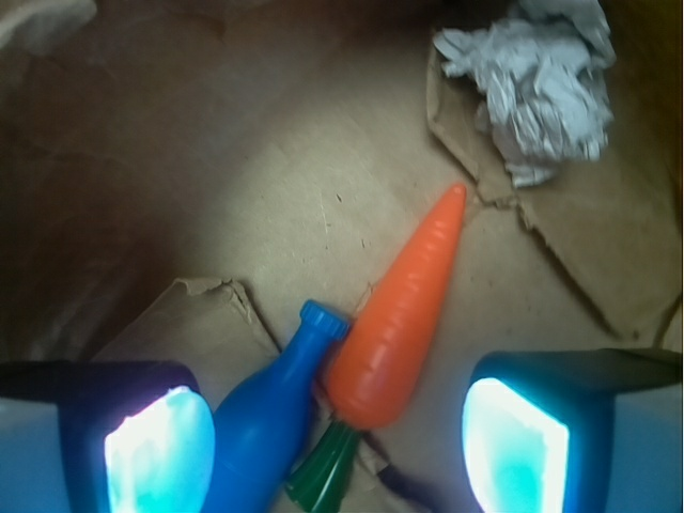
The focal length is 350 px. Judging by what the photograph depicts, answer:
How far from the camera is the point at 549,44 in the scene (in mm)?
94

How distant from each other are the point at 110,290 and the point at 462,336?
13.9cm

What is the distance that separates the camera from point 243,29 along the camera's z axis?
4.25 inches

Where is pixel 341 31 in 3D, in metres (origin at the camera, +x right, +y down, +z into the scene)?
(0.006, -0.088, 0.131)

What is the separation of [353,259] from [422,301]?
3.4cm

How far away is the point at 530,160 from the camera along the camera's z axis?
0.380 feet

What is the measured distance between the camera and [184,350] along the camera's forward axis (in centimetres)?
13.7

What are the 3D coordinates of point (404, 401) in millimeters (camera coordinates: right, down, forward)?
(27, 47, 118)

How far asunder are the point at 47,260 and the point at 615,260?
208 millimetres

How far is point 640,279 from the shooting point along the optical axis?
0.426 feet

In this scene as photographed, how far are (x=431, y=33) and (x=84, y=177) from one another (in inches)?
5.47

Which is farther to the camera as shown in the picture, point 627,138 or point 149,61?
point 627,138

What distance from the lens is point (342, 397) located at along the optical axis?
0.376 feet

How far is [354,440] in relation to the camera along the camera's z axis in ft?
0.383

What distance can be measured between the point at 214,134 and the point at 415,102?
8.0 centimetres

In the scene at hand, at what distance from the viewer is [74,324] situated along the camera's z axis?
13.2cm

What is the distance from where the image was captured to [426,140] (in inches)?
5.47

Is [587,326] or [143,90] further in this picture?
[587,326]

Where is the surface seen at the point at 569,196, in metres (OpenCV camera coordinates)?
(0.096, -0.026, 0.133)

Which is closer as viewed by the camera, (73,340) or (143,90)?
(143,90)
